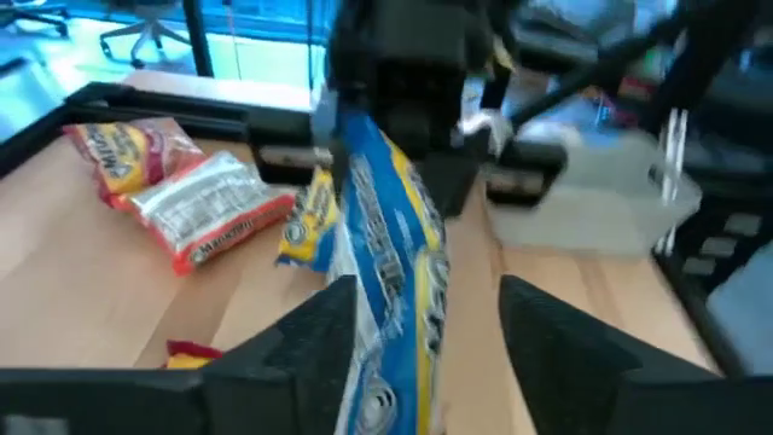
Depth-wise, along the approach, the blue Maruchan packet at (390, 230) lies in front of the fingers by 4.1cm.
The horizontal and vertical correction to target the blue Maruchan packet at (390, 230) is 1.0cm left and 0.2cm up.
